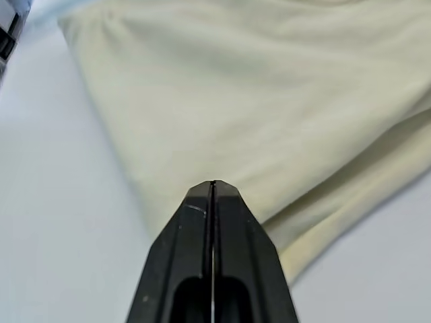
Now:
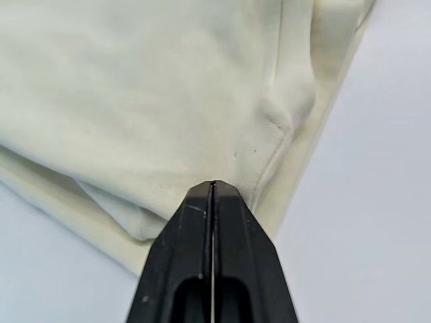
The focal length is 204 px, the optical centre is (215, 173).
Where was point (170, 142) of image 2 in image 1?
hidden
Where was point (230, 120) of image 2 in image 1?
hidden
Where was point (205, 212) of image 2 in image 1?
on the gripper
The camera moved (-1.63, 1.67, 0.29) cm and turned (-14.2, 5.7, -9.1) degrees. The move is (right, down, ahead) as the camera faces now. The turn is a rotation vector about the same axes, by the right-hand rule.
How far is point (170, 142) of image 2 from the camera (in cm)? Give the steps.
Match in image 1: hidden, so can't triangulate
Estimated depth ≈ 10.7 cm
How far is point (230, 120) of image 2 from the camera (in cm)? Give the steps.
Match in image 1: hidden, so can't triangulate
Estimated depth ≈ 10.4 cm
